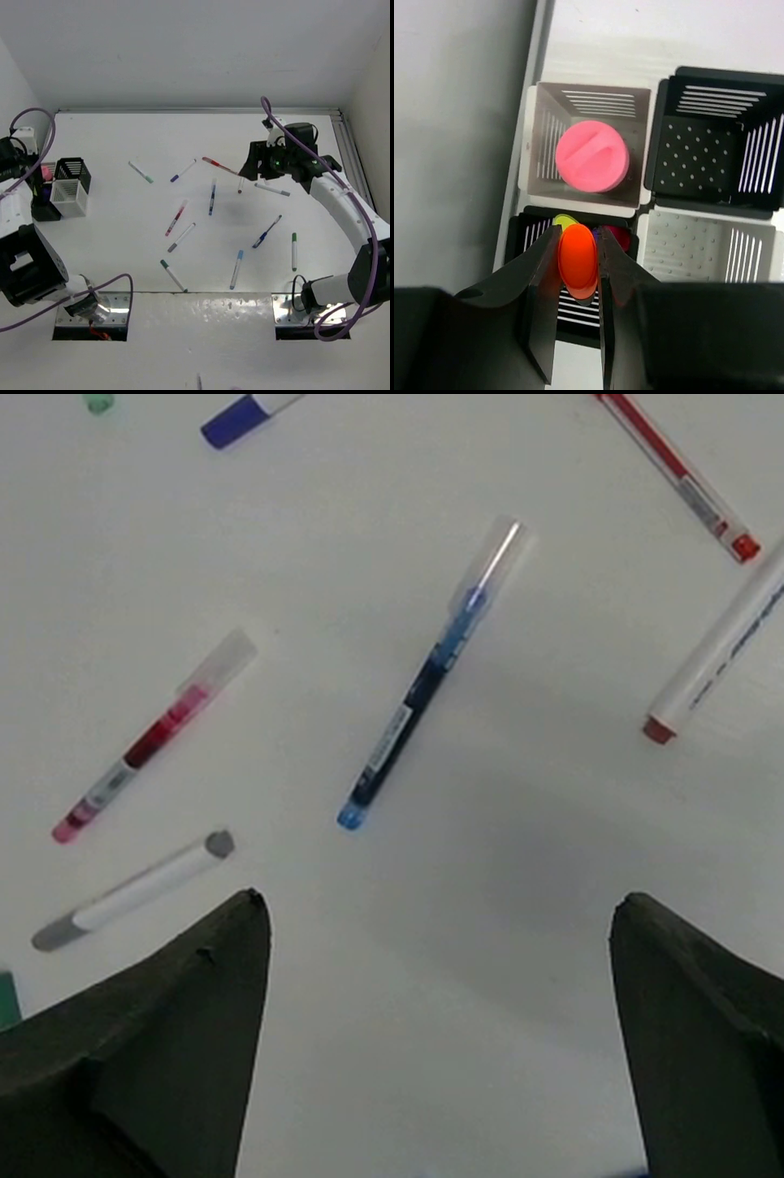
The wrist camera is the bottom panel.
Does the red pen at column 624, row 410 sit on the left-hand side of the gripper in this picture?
no
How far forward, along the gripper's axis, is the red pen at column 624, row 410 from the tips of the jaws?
I'd say 228 mm.
